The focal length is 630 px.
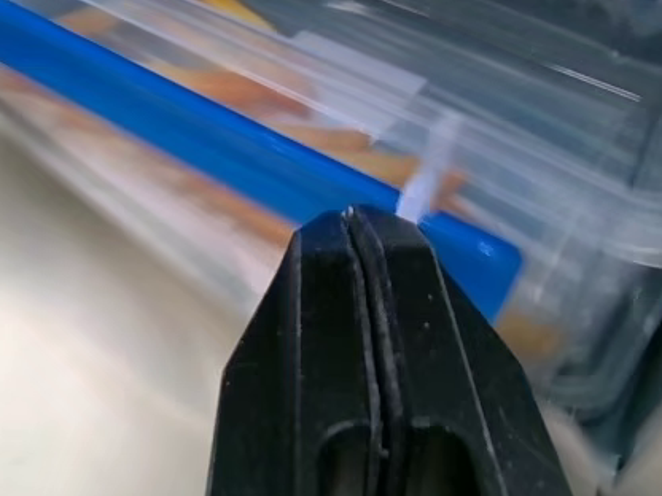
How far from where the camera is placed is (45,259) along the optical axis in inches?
8.32

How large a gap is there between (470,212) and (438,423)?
0.164 ft

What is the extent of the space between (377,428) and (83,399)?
0.138 metres

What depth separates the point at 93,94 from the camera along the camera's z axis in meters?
0.133

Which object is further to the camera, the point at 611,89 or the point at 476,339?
the point at 611,89

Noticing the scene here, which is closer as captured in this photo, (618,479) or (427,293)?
(427,293)

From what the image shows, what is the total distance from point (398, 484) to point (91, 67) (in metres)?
0.109

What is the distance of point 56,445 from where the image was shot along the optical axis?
164mm

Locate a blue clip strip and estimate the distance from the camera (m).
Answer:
(218, 142), 0.118 m

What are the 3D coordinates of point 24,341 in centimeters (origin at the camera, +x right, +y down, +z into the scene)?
(-9.1, 2.8, 18.7)

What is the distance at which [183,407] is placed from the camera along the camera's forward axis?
175 millimetres

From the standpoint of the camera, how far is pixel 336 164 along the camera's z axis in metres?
0.106

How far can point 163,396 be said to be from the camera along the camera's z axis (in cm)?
17.7

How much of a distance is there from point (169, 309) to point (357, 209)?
127 millimetres

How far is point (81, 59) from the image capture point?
13.1cm

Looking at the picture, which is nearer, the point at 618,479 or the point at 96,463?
the point at 618,479

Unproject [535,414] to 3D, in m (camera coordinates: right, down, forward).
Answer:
(0.020, 0.016, 0.062)

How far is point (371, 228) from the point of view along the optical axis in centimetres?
8.1
